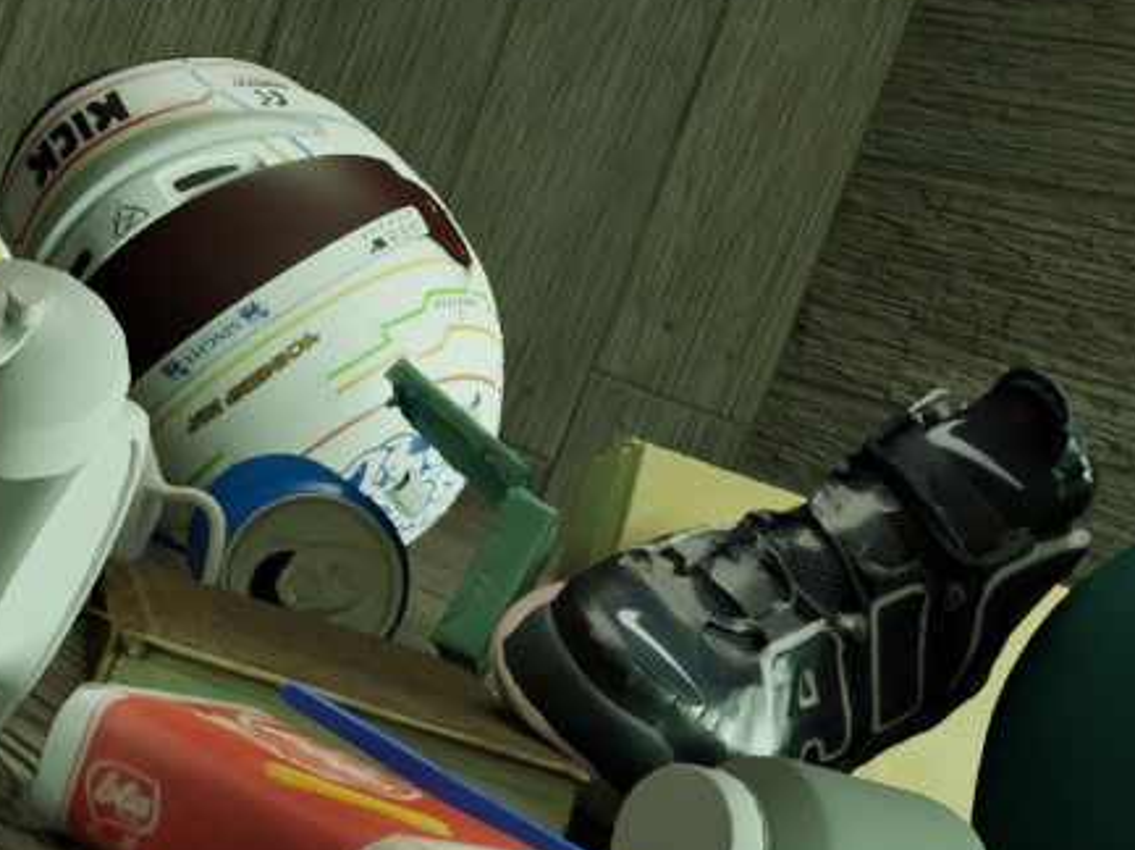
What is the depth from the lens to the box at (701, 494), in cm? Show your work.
Edge pixels: (562, 535), (1001, 694)
Physical span parallel to the image plane ≈ 19.5 cm
Span in the image = √((1001 − 562)² + (694 − 535)²) = 467 px
Focal length ≈ 2410 px
Depth = focal length × physical span / span in the image = 2410 × 19.5 / 467 = 100.6 cm
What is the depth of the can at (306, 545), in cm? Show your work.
Edge pixels: (202, 487), (408, 550)
Physical span parallel to the image plane ≈ 8.6 cm
Span in the image = √((408 − 202)² + (550 − 487)²) = 215 px
Depth = focal length × physical span / span in the image = 2410 × 8.6 / 215 = 96.4 cm
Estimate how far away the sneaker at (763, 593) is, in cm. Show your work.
Edge pixels: (544, 740), (1097, 469)
Physical span parallel to the image plane ≈ 19.7 cm
Span in the image = √((1097 − 544)² + (740 − 469)²) = 616 px
Depth = focal length × physical span / span in the image = 2410 × 19.7 / 616 = 77.1 cm
